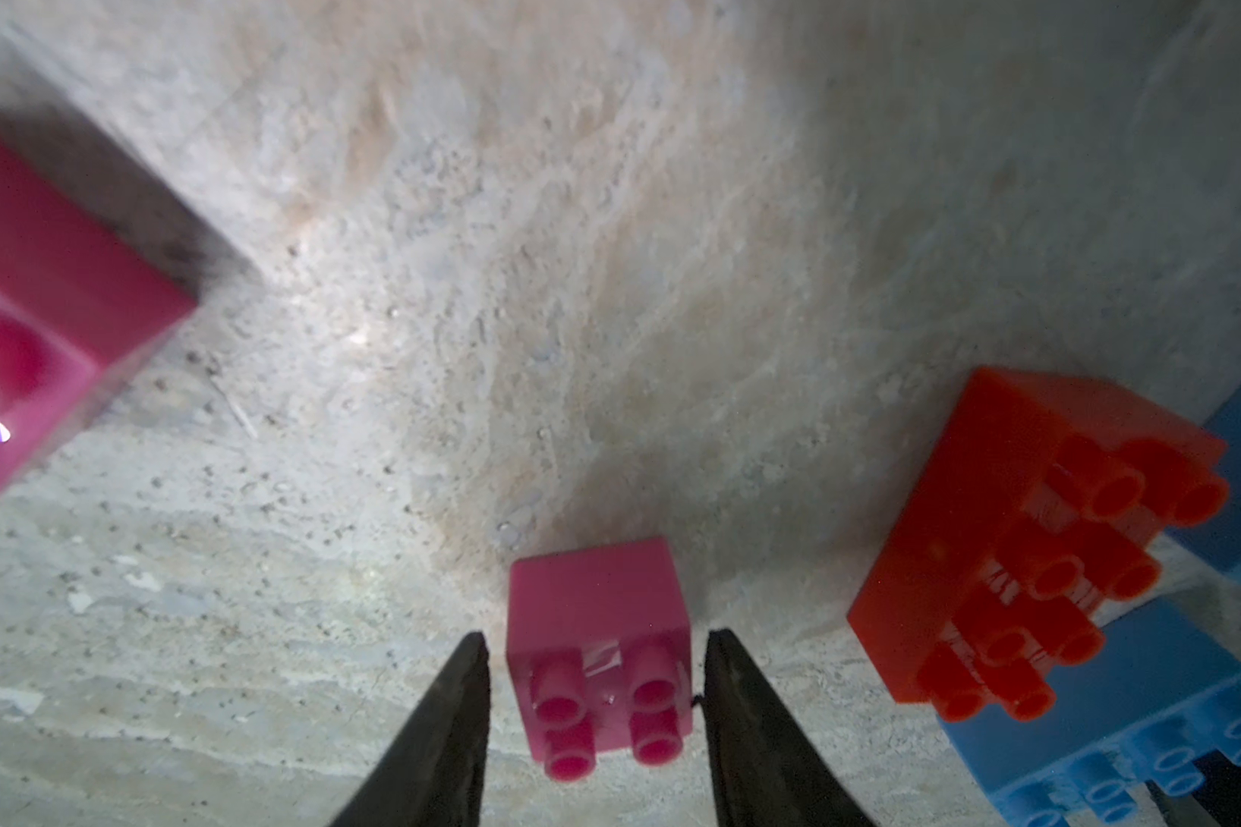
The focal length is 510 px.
Which object has the greater depth, the red oblong brick at (1013, 515) or the blue brick at (1146, 705)?
=> the blue brick
Please work out how wide the small pink brick at (595, 599) is.
=> roughly 30 mm
